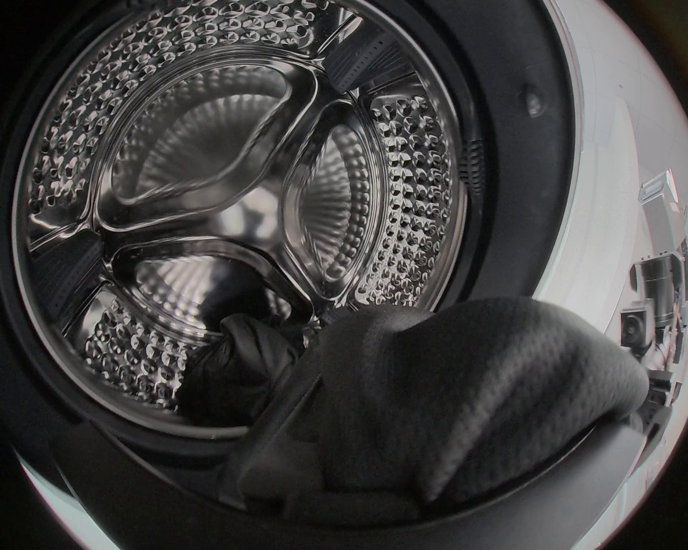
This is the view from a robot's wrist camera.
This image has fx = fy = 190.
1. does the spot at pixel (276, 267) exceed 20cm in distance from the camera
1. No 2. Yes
2
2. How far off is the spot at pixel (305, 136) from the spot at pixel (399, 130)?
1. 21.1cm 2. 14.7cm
2
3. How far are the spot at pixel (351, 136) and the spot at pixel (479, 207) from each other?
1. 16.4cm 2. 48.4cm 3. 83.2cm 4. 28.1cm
4
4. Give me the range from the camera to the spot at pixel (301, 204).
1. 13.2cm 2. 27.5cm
2
